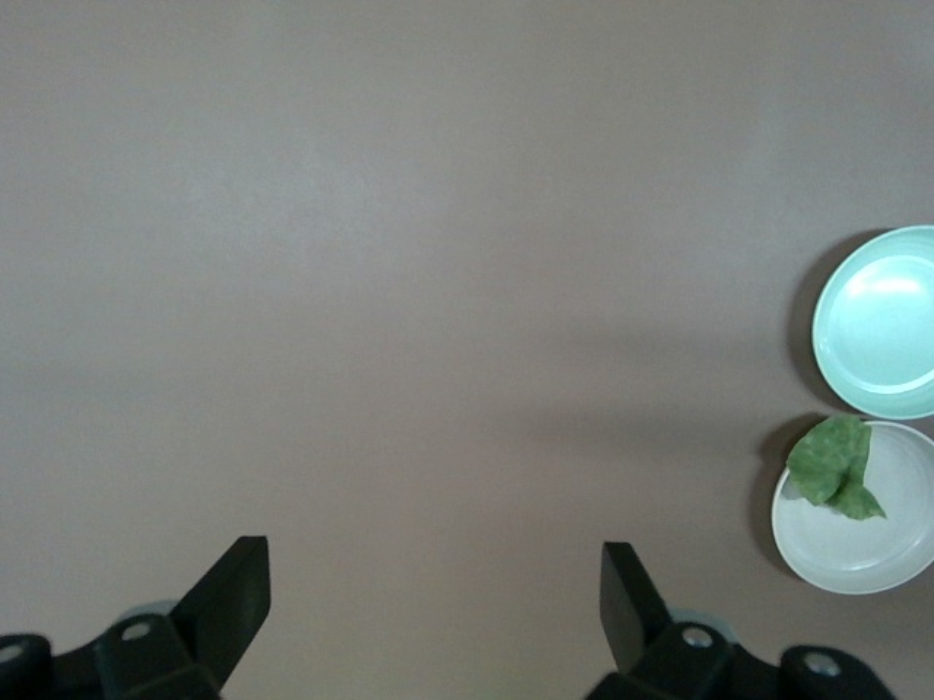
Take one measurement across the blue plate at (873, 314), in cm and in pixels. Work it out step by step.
True span ≈ 18.1 cm
Edges: (873, 239), (873, 414)
Span in the image = 414 - 239 = 175 px
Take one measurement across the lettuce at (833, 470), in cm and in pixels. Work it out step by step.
True span ≈ 7.3 cm
Edges: (792, 478), (865, 465)
Span in the image = sqrt((865 - 792)^2 + (478 - 465)^2) = 74 px
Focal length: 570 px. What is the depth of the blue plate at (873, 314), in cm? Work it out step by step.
Depth = focal length * true span / span in the image = 570 * 18.1 / 175 = 59.0 cm
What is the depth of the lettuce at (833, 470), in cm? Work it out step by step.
Depth = focal length * true span / span in the image = 570 * 7.3 / 74 = 56.2 cm
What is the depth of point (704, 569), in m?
0.64
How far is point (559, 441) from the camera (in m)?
0.62
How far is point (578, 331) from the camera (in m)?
0.60
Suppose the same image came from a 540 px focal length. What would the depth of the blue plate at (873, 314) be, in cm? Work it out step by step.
Depth = focal length * true span / span in the image = 540 * 18.1 / 175 = 55.9 cm
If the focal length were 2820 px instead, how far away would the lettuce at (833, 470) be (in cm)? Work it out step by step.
Depth = focal length * true span / span in the image = 2820 * 7.3 / 74 = 278.2 cm
